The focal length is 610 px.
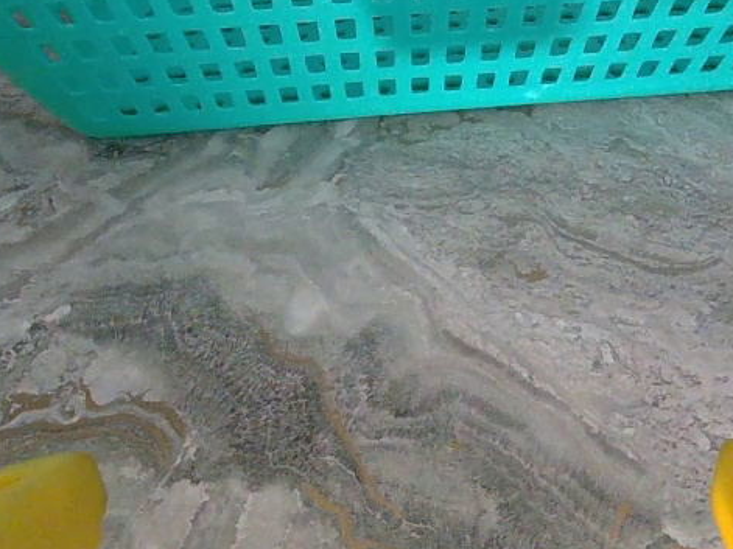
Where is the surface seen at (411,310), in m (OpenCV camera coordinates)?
(0.013, 0.010, 0.172)

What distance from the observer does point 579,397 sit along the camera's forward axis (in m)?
0.15

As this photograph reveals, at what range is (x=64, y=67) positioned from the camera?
17.7 cm

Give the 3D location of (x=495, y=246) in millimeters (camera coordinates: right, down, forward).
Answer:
(39, -8, 182)

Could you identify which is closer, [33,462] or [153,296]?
[33,462]

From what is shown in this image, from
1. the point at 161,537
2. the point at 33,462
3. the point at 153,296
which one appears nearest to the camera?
the point at 33,462

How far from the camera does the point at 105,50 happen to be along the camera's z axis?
0.563ft

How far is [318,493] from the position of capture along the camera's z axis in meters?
0.15

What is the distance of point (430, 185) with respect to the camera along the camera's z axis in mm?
197

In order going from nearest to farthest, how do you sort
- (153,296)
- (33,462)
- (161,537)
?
(33,462), (161,537), (153,296)

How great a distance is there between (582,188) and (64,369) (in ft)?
0.53

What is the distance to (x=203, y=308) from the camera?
179 mm

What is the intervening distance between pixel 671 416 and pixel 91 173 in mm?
196

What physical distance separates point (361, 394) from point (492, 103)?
110 millimetres

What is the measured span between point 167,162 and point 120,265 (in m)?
0.04

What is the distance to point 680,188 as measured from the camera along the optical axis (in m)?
0.19

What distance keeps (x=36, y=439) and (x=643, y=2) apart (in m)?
0.20

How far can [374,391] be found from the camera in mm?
160

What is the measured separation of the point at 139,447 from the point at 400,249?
0.09 metres

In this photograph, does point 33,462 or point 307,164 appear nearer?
point 33,462

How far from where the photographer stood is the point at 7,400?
0.551ft

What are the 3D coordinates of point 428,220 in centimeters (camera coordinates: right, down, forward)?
(2.0, -1.7, 19.0)

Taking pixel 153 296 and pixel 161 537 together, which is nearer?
pixel 161 537
